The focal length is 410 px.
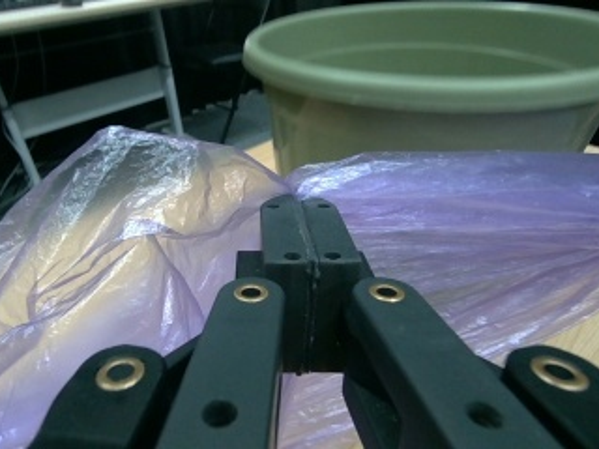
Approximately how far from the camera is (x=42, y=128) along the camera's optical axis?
1664mm

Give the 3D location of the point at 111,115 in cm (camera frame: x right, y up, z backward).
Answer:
(-100.9, 58.8, -209.1)

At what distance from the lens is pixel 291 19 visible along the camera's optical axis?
0.31m

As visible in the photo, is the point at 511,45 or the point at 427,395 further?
the point at 511,45

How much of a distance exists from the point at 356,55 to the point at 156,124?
2.14 meters

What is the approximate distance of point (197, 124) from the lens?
7.565 ft

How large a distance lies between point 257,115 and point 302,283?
245.2 centimetres

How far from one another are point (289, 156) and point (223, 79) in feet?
7.67

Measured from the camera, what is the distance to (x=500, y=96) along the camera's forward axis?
167mm

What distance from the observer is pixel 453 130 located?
18.1 cm

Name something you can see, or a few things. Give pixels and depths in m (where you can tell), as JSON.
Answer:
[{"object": "bucket", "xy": [446, 85], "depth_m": 0.170}, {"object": "bag", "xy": [100, 253]}]

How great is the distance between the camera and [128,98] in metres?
1.94

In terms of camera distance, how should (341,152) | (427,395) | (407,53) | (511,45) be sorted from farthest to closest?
(407,53), (511,45), (341,152), (427,395)

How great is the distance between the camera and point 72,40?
1.77 m

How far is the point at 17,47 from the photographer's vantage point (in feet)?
5.32

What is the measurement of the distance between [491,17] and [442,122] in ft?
0.64

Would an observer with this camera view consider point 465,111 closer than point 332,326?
No

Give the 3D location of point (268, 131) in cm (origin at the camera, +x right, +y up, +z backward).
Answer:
(-17.5, 50.9, -222.6)
